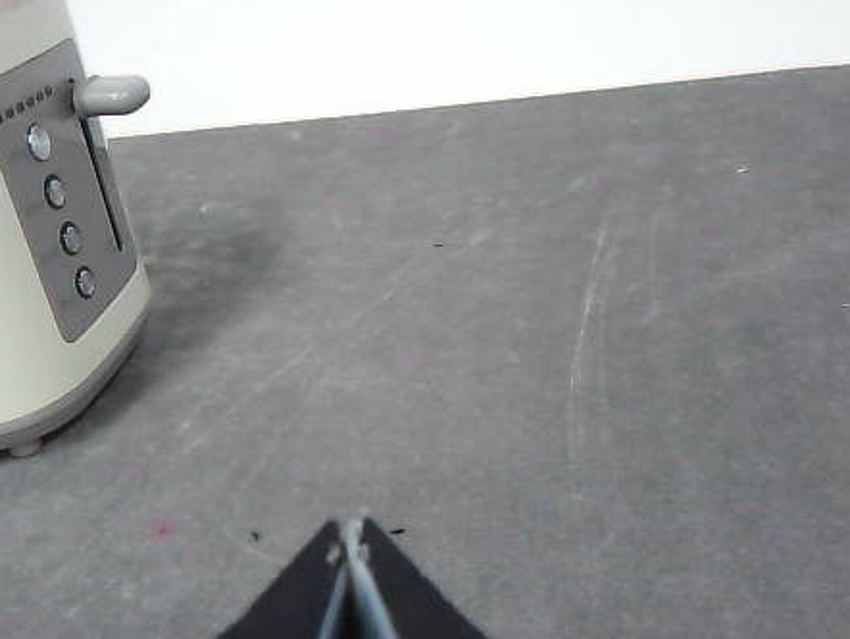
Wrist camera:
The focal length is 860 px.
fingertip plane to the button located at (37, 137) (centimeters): 25.5
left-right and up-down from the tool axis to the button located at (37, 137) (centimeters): left: 12.5, up: 3.4
